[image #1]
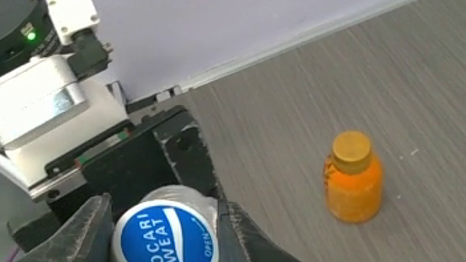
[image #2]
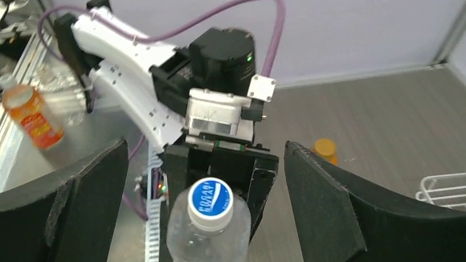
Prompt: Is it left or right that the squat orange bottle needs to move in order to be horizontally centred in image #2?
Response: right

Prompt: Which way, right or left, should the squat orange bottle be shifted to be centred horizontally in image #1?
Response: left

